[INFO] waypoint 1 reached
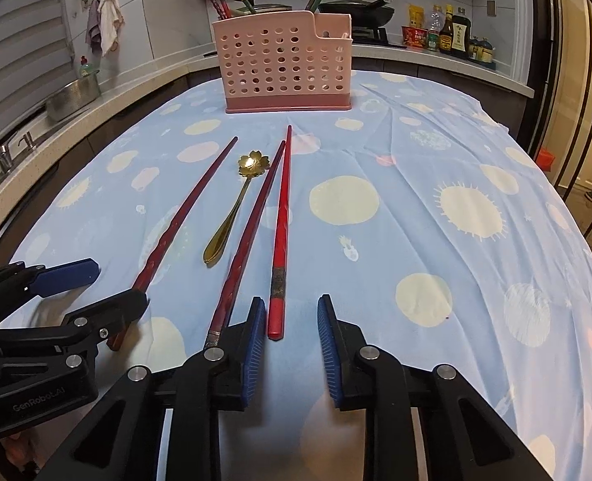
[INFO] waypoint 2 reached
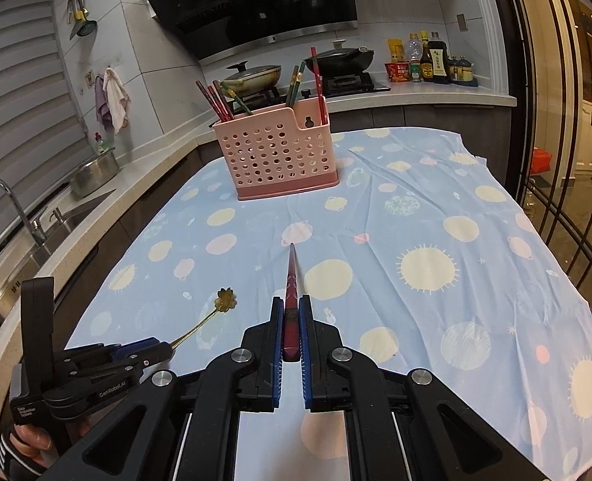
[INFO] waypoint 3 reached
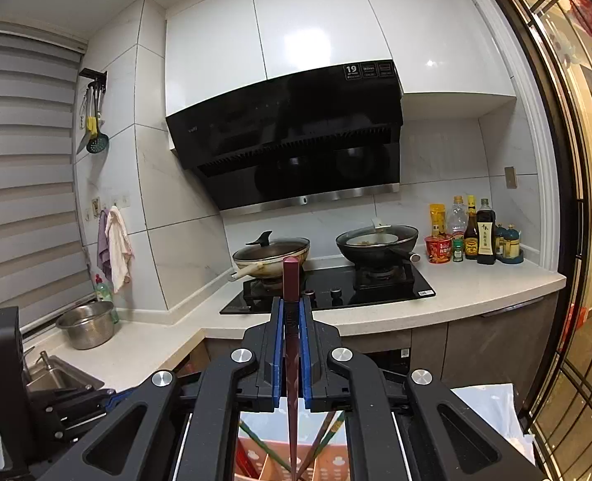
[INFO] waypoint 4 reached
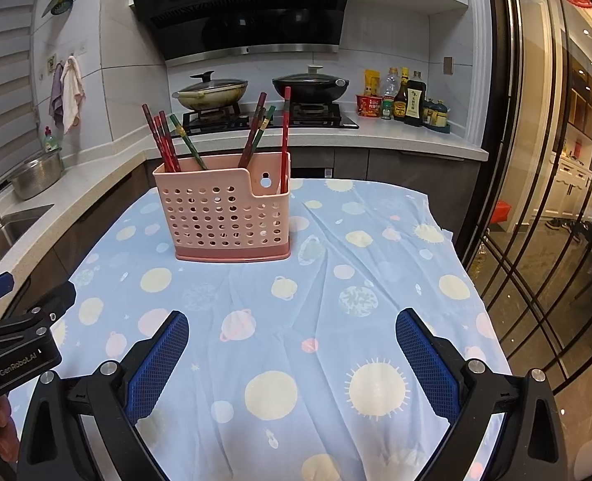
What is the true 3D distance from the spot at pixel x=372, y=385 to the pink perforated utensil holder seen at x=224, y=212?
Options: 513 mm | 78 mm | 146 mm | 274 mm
274 mm

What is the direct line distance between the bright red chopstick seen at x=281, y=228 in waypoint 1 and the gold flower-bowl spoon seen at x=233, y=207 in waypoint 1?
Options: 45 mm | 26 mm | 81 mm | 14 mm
45 mm

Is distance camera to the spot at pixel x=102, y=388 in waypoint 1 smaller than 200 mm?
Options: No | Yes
Yes

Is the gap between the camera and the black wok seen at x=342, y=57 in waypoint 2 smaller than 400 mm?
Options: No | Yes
No

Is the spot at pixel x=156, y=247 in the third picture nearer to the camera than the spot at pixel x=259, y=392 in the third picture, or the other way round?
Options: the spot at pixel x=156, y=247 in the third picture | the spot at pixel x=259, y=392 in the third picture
the spot at pixel x=259, y=392 in the third picture

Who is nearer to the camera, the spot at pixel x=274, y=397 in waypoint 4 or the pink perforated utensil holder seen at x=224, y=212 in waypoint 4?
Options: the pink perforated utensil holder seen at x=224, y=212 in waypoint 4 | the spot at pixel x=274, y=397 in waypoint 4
the spot at pixel x=274, y=397 in waypoint 4

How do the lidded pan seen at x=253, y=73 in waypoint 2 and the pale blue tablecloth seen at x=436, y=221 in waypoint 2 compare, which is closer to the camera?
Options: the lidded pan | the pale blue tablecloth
the pale blue tablecloth

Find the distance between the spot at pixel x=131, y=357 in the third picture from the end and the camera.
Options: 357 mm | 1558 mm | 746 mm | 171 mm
171 mm

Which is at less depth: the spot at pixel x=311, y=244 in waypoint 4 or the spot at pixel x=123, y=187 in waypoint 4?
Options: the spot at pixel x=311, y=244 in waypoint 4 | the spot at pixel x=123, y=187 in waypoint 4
the spot at pixel x=311, y=244 in waypoint 4

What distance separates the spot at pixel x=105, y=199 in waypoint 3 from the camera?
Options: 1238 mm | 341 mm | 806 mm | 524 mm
806 mm

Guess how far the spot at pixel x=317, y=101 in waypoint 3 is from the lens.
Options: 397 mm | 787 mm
787 mm

